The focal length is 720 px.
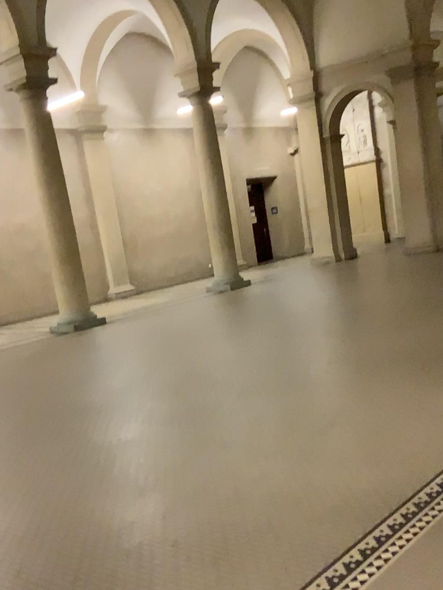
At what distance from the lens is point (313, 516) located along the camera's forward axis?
132 inches

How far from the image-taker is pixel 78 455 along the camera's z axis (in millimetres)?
4916

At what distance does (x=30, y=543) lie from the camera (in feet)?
11.7

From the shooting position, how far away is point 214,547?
10.5 feet

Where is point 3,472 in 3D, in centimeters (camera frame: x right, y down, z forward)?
(-147, 120, 480)

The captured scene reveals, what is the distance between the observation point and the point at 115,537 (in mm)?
3483

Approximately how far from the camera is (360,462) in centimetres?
401

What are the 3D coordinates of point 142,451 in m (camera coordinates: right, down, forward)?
(-0.52, 1.05, 4.77)

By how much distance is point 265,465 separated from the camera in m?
4.17

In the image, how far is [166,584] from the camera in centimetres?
291

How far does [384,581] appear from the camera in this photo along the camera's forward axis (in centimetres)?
269

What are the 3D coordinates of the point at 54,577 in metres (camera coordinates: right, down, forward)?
(-0.74, 1.26, 3.14)
